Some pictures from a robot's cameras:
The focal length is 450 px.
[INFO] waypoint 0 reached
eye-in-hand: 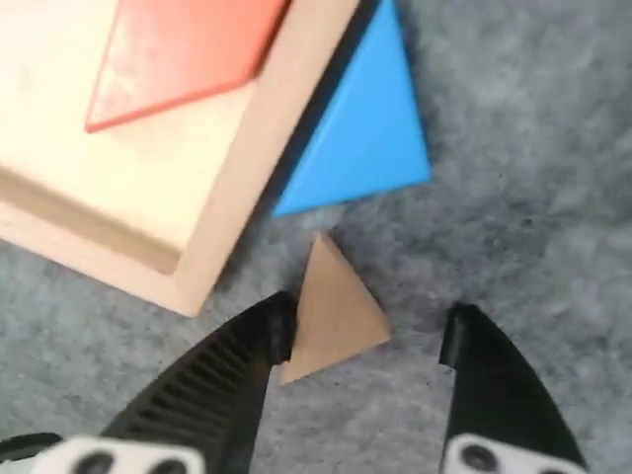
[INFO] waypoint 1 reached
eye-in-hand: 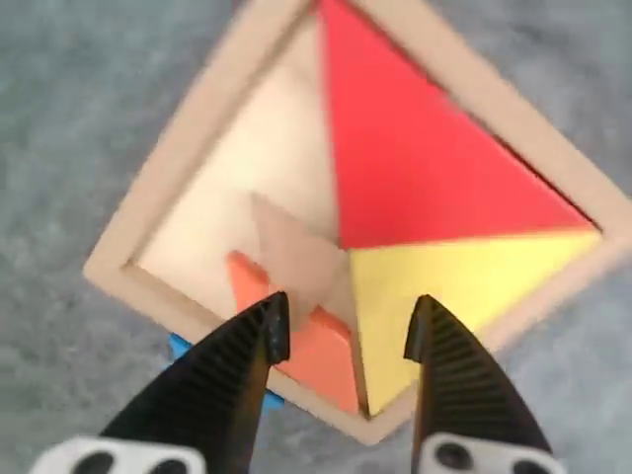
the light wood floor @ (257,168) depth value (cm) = 13.5
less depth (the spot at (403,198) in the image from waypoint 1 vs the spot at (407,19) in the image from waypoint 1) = spot at (407,19) in the image from waypoint 1
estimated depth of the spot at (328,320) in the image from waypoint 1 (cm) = 15.9
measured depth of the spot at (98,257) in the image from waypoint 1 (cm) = 14.9
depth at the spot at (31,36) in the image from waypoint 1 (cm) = 12.0
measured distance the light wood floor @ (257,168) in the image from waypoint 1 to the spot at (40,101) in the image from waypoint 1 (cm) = 6.4
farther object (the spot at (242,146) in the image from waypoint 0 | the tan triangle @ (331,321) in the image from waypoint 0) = tan triangle @ (331,321) in the image from waypoint 0
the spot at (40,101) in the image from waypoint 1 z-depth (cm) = 12.8
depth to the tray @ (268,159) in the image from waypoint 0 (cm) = 10.0
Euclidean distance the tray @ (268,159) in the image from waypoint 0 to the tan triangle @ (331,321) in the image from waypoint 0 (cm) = 4.9
